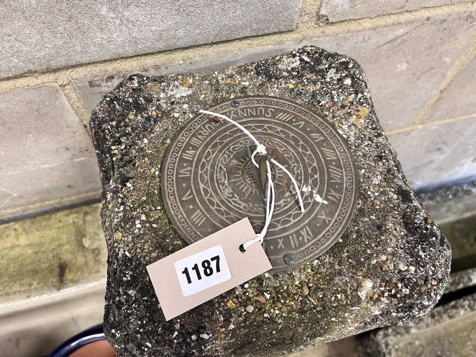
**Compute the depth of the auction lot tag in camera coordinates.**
It's 294 mm away.

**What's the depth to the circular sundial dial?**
I'd say 317 mm.

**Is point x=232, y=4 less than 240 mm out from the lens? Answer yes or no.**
no

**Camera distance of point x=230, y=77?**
365 mm or so.

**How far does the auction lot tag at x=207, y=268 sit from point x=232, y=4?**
Just about 218 mm.

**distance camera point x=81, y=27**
It's roughly 332 mm from the lens.

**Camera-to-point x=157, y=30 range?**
I'd say 354 mm.

